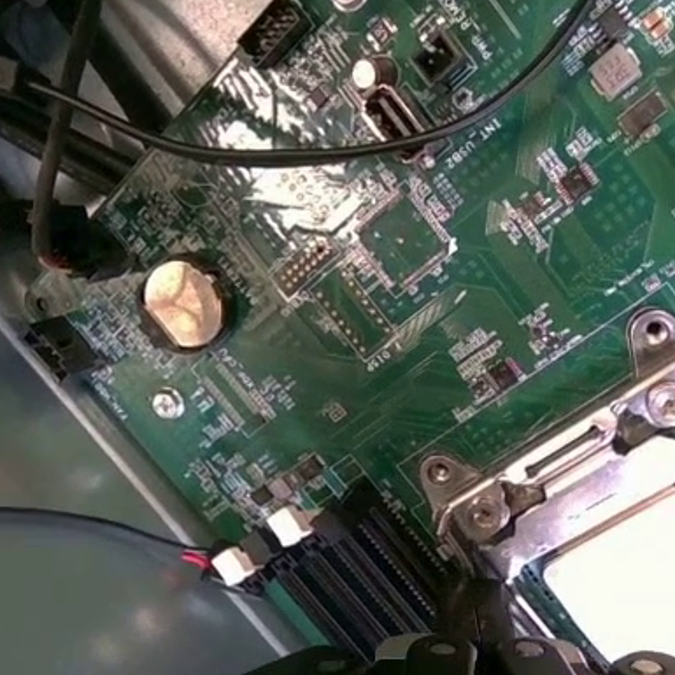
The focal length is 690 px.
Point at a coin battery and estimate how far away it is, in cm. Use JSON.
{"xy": [186, 302], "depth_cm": 15.7}
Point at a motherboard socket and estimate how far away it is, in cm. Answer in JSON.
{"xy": [653, 400], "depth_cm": 13.7}
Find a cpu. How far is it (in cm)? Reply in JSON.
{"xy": [670, 560], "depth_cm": 14.6}
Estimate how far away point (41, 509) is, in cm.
14.9
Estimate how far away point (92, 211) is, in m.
0.17
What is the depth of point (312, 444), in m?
0.17
